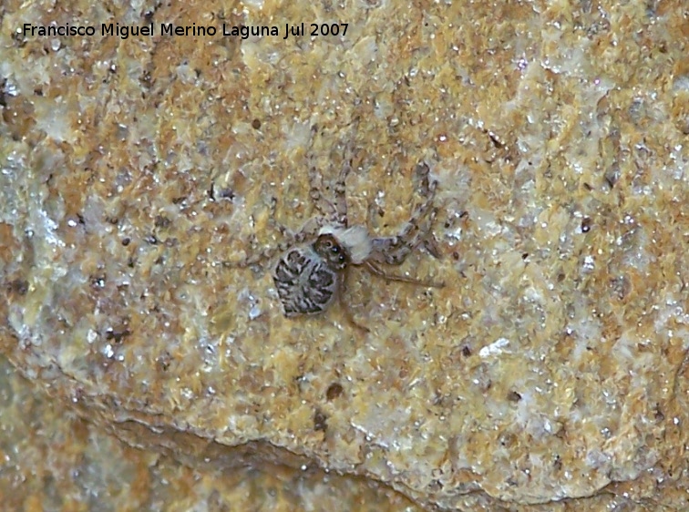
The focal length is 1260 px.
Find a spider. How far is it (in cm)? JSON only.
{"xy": [341, 249], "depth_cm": 7.6}
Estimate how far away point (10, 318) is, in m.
0.08
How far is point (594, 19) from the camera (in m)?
0.08
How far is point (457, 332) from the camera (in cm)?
7.7
